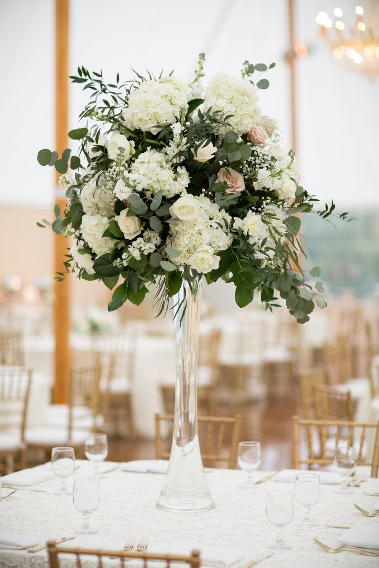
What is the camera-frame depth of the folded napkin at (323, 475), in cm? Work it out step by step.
Opposite edges: (274, 475), (341, 479)
Actual size across the line of sight ≈ 25.5 cm
Size in pixels = √((341 − 274)² + (479 − 475)²) = 67 px
Focal length ≈ 710 px
Distance from the camera = focal length × actual size ÷ size in pixels = 710 × 25.5 ÷ 67 = 270.2 cm
